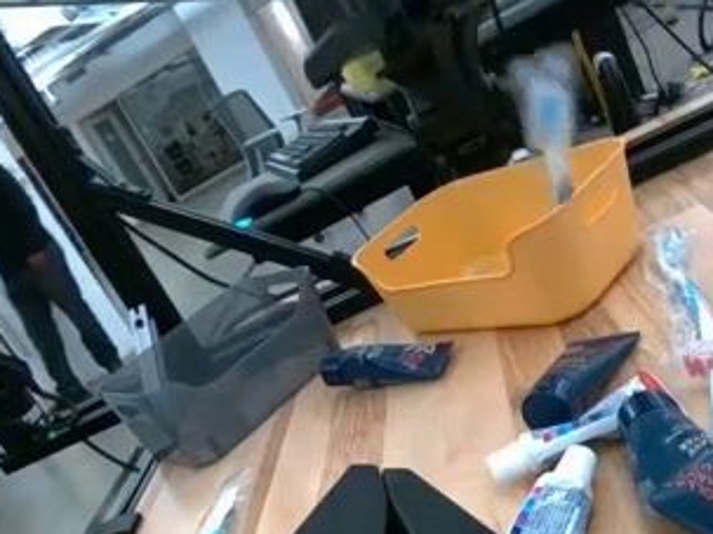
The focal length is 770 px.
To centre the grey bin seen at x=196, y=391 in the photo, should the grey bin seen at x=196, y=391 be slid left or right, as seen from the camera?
right
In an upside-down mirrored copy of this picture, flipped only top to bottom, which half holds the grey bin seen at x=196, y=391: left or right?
left
